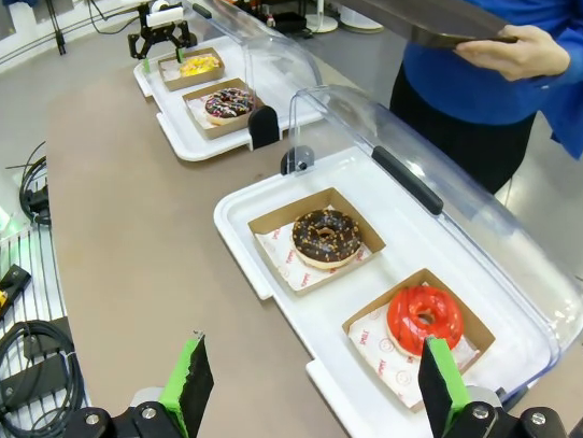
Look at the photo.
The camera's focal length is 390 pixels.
The point at (494,112) is less than 1000 mm from camera, true? Answer yes or no. -> yes
Farther one, the point at (568,408) or the point at (80,292)? -> Looks like the point at (80,292).
Has the point at (54,126) got more than 1800 mm of space between it and the camera? Answer yes or no. -> no
Which is more close to camera, the point at (274,413) or the point at (31,324)? -> I'd say the point at (274,413).
Could you estimate how far the point at (204,52) is from the camera? -> The camera is 910 mm from the point at (204,52).
Could you work out the distance between the point at (494,112) and the point at (274,413)? -> Roughly 620 mm in a straight line.
